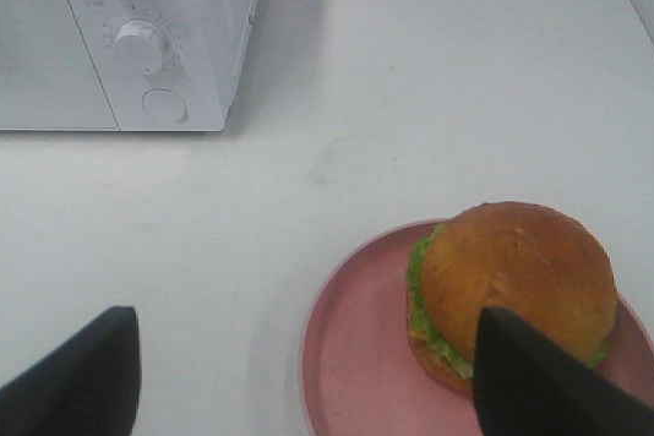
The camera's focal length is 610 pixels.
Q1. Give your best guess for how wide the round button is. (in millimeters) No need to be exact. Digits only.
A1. 36

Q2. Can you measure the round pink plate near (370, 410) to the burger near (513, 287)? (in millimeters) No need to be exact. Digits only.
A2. 118

